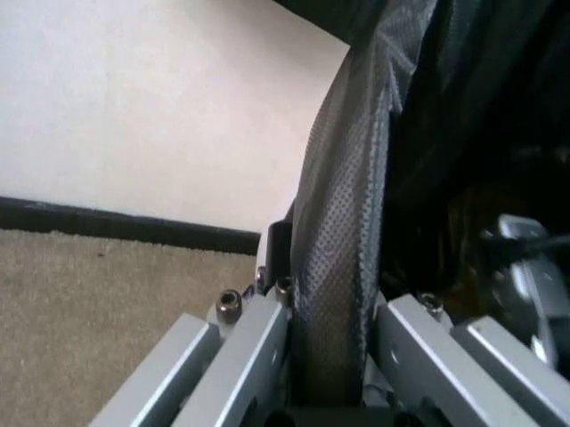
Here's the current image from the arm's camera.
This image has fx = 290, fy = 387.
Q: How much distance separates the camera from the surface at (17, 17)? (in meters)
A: Approx. 0.32 meters.
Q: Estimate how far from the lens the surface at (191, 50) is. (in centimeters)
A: Approx. 39 centimeters.
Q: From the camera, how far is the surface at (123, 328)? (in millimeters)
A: Approx. 470 millimeters.
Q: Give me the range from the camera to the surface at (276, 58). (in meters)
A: Approx. 0.42 meters.
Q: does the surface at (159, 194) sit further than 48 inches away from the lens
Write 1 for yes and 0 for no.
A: 0
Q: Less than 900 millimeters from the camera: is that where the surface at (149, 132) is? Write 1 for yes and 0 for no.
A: 1
